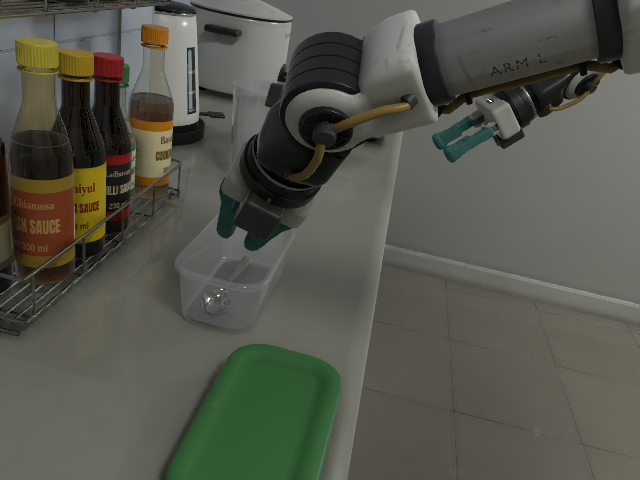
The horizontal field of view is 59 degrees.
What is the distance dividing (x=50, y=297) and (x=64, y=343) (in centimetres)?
7.4

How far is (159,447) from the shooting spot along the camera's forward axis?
40.5 centimetres

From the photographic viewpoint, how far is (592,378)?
2090 millimetres

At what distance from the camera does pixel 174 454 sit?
402 millimetres

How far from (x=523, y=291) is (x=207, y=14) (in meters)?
1.862

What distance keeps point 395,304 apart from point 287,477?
1957 mm

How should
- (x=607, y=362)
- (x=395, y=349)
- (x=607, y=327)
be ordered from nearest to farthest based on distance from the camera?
(x=395, y=349) → (x=607, y=362) → (x=607, y=327)

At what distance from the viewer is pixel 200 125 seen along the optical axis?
105.5 centimetres

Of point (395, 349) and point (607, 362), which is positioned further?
point (607, 362)

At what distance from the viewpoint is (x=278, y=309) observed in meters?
0.589

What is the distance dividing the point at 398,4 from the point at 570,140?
86.0 cm

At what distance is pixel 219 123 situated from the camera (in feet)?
3.784

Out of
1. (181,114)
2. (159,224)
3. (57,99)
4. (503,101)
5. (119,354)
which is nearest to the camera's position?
(119,354)

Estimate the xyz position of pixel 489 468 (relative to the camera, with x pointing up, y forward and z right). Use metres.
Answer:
(-0.642, 1.601, 0.476)

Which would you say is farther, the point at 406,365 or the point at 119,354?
the point at 406,365

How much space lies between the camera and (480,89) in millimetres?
369

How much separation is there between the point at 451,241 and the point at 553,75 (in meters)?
2.207

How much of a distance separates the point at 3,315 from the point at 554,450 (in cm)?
166.8

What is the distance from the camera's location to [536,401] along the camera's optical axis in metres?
1.908

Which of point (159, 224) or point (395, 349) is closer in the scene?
point (159, 224)

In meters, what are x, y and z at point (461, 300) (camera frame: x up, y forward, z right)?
(-0.259, 2.438, 0.605)

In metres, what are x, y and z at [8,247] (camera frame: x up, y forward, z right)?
(-0.007, 0.498, -0.272)

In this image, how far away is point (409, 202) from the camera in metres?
2.472
